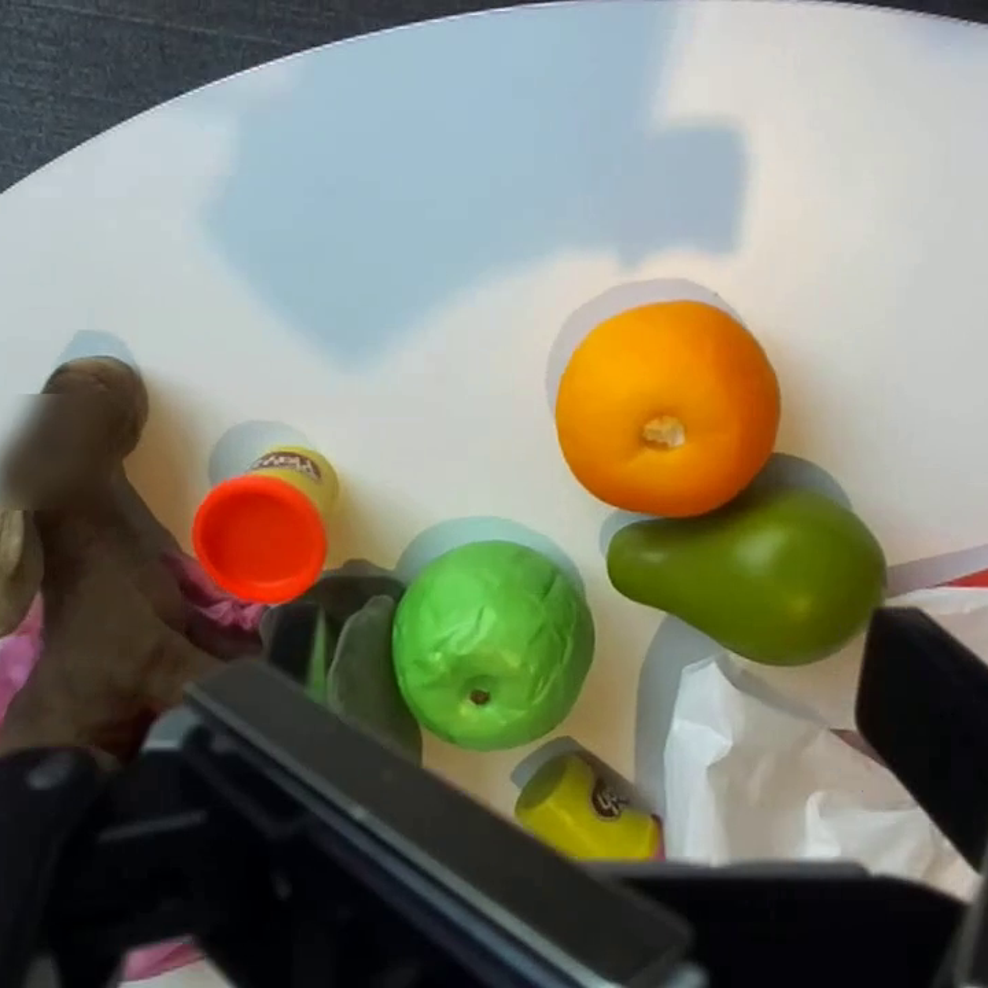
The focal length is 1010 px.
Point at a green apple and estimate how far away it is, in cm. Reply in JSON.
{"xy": [491, 644], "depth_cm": 36.5}
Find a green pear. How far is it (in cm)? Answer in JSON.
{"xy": [767, 578], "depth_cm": 35.0}
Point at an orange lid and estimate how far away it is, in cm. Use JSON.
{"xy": [262, 537], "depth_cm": 38.4}
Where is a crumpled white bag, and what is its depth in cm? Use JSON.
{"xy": [780, 767], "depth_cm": 39.0}
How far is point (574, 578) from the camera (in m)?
0.42
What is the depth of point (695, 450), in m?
0.34
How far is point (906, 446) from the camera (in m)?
0.38
